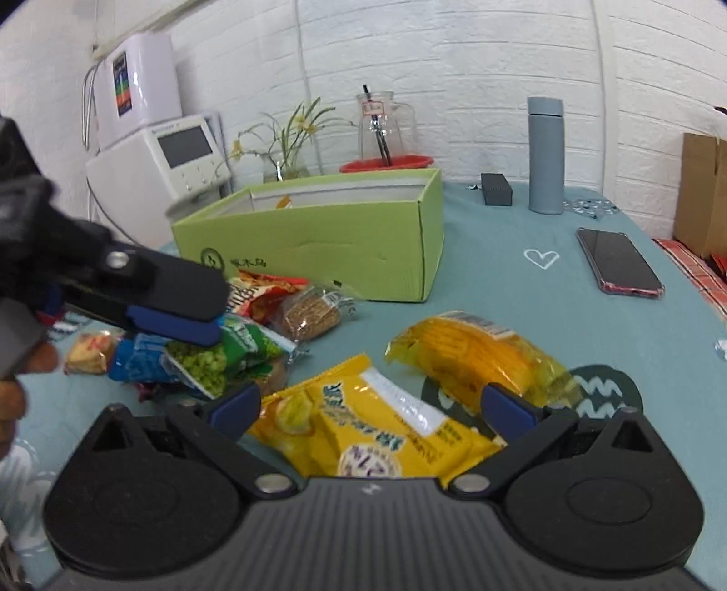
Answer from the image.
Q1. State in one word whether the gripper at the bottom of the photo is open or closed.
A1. Open

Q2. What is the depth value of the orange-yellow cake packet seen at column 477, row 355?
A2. 0.178 m

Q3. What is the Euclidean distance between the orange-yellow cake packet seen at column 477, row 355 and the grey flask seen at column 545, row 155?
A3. 0.418 m

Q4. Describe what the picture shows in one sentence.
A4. Several wrapped snack packets lie on a blue-green tablecloth between black gripper jaws, with a green box, a flask and a phone behind them and a white brick wall in the background.

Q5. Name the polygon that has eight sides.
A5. A polygon with eight sides is called an octagon.

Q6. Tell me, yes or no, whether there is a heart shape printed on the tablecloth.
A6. Yes, there is a heart outline.

